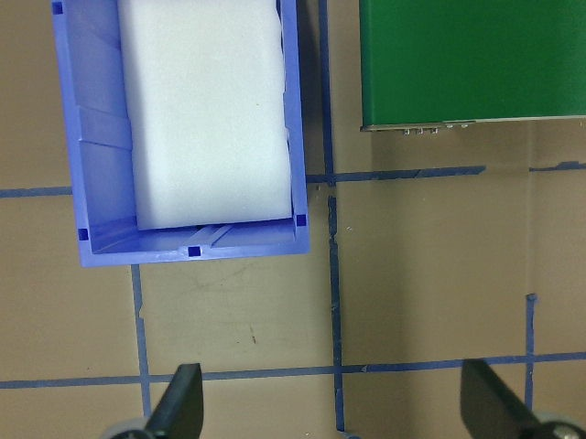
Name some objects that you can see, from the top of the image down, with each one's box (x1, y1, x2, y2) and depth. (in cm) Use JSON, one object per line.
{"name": "blue plastic bin", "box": [51, 0, 309, 267], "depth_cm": 38.5}
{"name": "white foam sheet", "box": [118, 0, 291, 230], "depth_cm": 45.4}
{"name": "green box", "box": [360, 0, 586, 131], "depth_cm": 41.8}

